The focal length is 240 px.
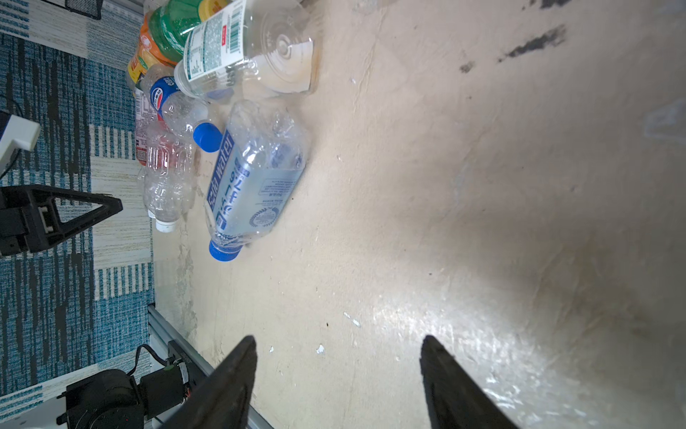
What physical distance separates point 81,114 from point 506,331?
0.846m

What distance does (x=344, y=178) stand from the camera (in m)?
0.186

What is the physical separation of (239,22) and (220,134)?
0.574ft

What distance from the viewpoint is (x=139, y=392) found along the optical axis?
373 mm

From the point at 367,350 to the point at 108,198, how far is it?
0.359 meters

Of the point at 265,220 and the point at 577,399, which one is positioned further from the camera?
the point at 265,220

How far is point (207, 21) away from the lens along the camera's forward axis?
0.637ft

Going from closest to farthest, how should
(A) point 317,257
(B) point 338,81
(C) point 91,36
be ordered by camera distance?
(B) point 338,81, (A) point 317,257, (C) point 91,36

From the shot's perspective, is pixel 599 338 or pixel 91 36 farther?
pixel 91 36

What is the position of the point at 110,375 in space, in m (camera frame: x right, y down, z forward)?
(-0.345, 0.232, 0.364)

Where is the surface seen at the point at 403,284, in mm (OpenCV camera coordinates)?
(42, 44, 156)

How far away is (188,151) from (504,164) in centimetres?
40.2

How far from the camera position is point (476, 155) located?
12.6cm

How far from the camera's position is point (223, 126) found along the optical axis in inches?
12.42

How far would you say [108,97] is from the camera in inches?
23.19

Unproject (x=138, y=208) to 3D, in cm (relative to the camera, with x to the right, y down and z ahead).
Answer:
(-52.5, -1.0, 63.3)

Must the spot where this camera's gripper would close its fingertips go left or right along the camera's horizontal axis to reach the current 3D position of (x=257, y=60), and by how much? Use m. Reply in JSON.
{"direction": "left", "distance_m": 0.054}

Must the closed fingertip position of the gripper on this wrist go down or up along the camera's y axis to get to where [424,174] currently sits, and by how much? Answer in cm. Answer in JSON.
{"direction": "up", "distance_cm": 7.1}

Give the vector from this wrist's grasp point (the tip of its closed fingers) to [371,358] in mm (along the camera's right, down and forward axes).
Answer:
(24, 48, 80)

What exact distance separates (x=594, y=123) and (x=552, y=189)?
1.08 inches

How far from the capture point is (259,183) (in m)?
0.187

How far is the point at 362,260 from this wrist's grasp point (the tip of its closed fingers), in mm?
86

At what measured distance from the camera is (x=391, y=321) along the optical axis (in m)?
0.162

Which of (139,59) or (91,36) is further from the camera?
(91,36)

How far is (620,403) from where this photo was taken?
3.77 inches

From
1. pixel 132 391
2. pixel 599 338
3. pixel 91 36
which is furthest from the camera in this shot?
pixel 91 36

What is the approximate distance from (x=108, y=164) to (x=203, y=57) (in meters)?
0.597
